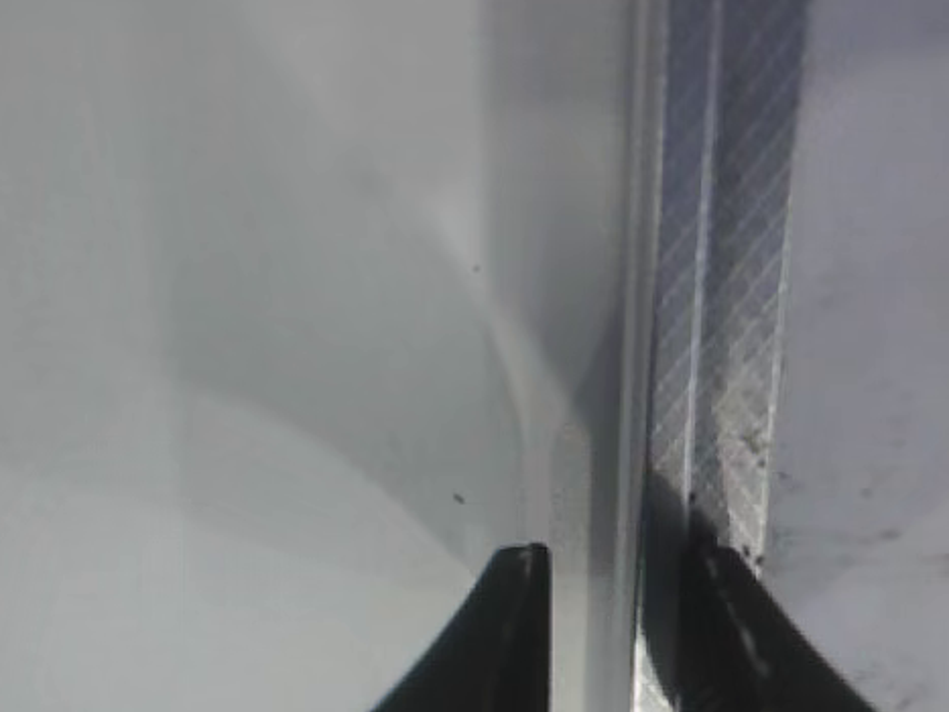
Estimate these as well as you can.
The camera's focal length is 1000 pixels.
how much do i slide the jaws over and up or down so they're lined up on the frame rail at 730,310
Give it in centimeters. Answer in a sentence.
Answer:
You'd go 1.2 cm to the right and 4.1 cm up.
Question for the scene: gripper goes 2 cm ahead in its facing direction — is the frame rail at 730,310 still beyond it?
Answer:
no
